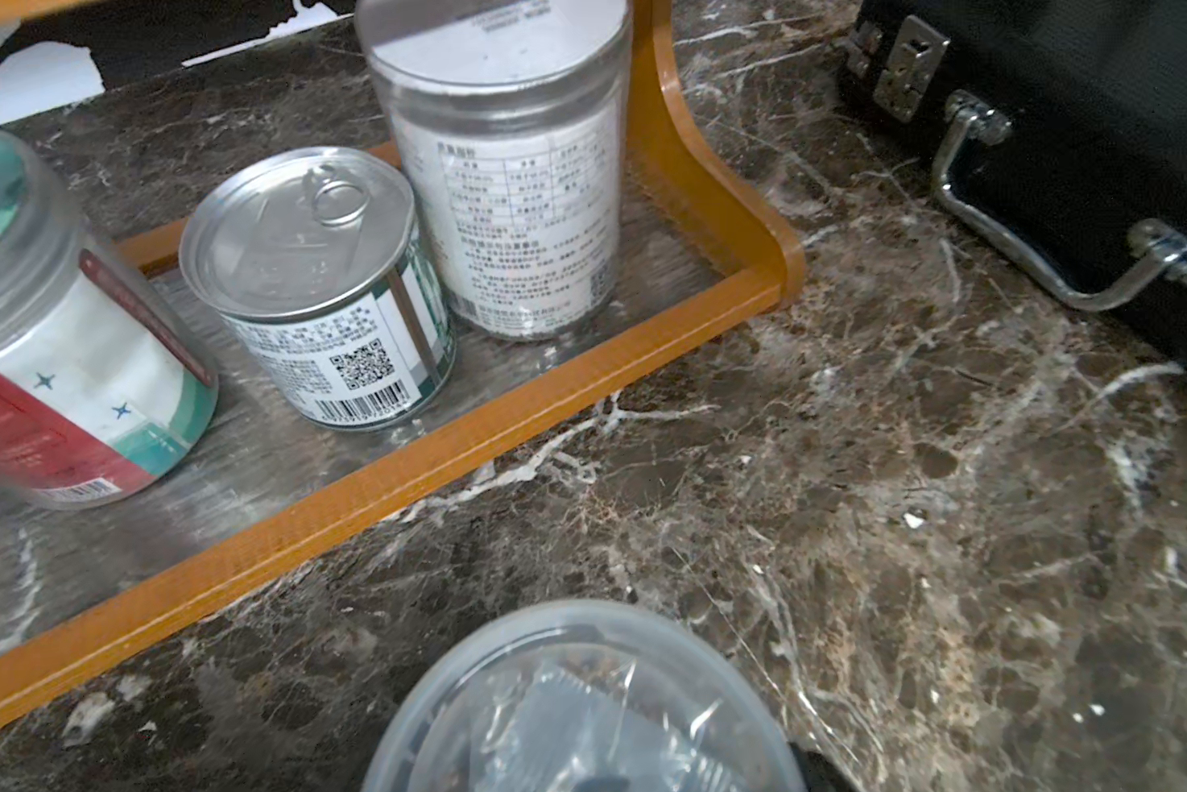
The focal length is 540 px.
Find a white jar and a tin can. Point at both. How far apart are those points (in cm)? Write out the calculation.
White jar: at (502, 85), depth ≈ 14.8 cm
Tin can: at (298, 253), depth ≈ 17.5 cm
Difference across the image ≈ 7.8 cm
Depth difference = 17.5 − 14.8 = 2.7 cm
Total distance = √(difference across the image² + depth difference²) = √(7.8² + 2.7²) = 8.3 cm
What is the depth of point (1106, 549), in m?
0.209
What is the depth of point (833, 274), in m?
0.274
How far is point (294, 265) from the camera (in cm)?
17.3
